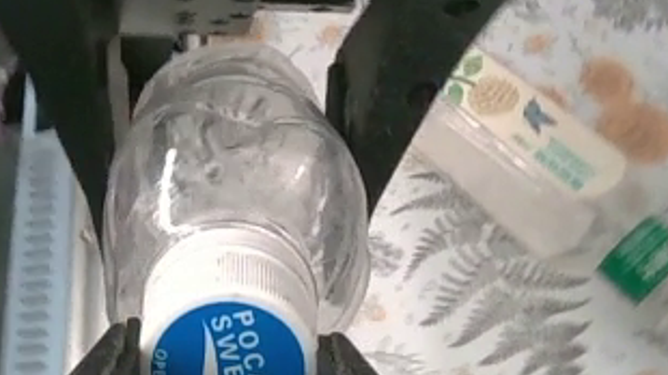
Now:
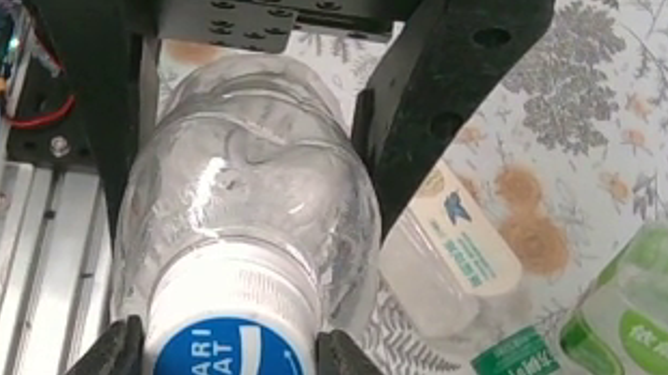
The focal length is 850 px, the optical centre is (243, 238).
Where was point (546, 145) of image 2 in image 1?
[624, 29]
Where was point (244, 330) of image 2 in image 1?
moved
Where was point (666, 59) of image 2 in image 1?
out of view
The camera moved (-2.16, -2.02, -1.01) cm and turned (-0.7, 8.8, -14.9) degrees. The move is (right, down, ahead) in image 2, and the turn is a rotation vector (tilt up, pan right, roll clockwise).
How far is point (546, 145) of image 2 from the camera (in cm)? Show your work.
Same point in image 1: (624, 29)
Lens distortion: small
With the camera's turn undone = (624, 29) rotated by (0.7, -8.8, 14.9) degrees = (517, 113)
Parallax in y = 113 − 145 = -32 px
Pixels from centre = 113 − 238 = -125 px
Depth = (focal length × move down − pixels from centre × move ahead) ÷ parallax = (850 × (-2.02) − (-125) × (-1.01)) ÷ (-32) = (-1717 − 126.25) ÷ (-32) = -1843.25 ÷ (-32) = 57.6 cm
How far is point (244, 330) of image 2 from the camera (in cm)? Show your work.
Same point in image 1: it moved, so can't triangulate
Depth ≈ 13.4 cm
